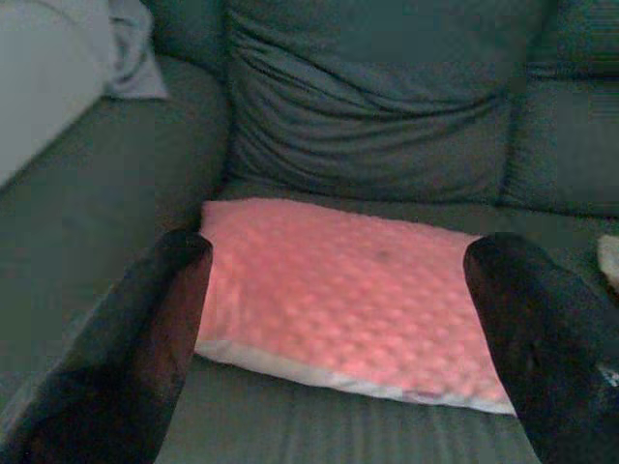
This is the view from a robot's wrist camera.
Give the 3D distance separating the point at (243, 43) and the point at (366, 190). Measure in mm.
Answer:
I'd say 301 millimeters.
Now determine: the point at (243, 43) or the point at (546, 408), which is farther from the camera?
Answer:
The point at (243, 43) is further.
Measure how far the point at (265, 66) and the point at (546, 408) are from each other. Measure in mm.
Answer:
~608 millimeters
For my depth test, please say which of the point at (265, 66) and the point at (112, 31) is the farther object.
Answer:
Farther: the point at (265, 66)
The point at (592, 306) vs the point at (600, 29), which is nearer the lens?
Answer:
That would be the point at (592, 306).
Check: the point at (366, 190) nearer than 1000 millimeters to camera?
Answer:
yes
